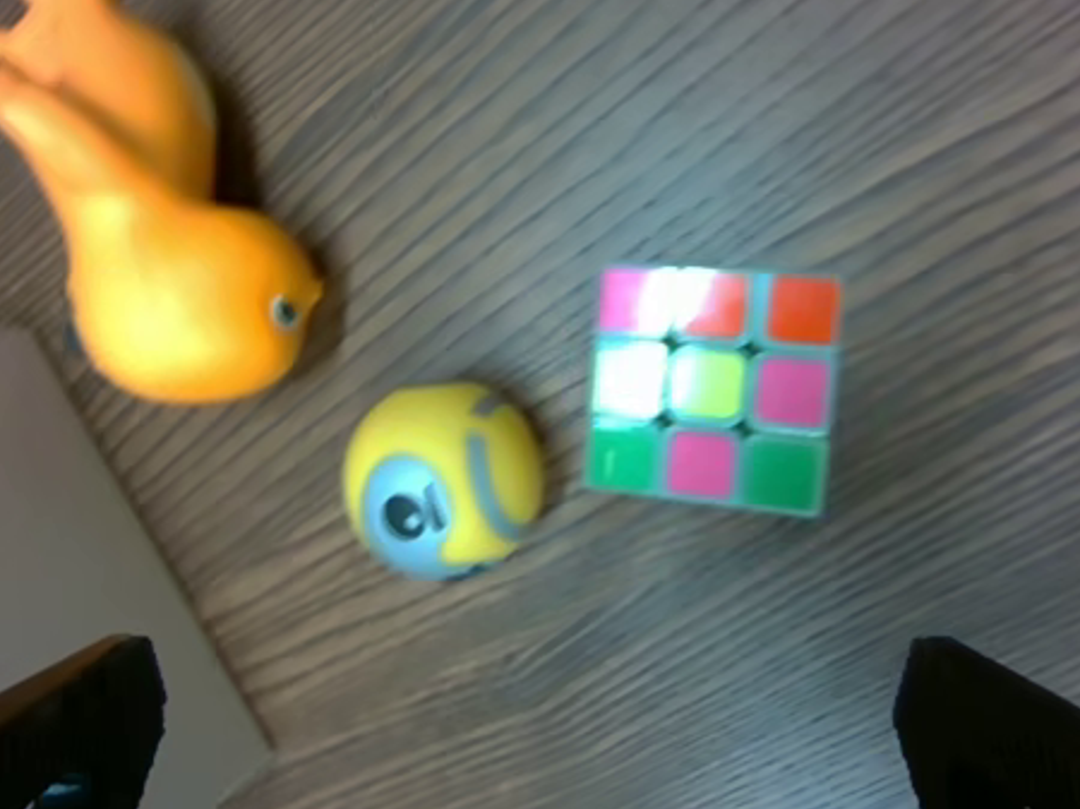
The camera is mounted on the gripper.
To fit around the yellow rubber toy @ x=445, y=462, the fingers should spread 6 centimetres.
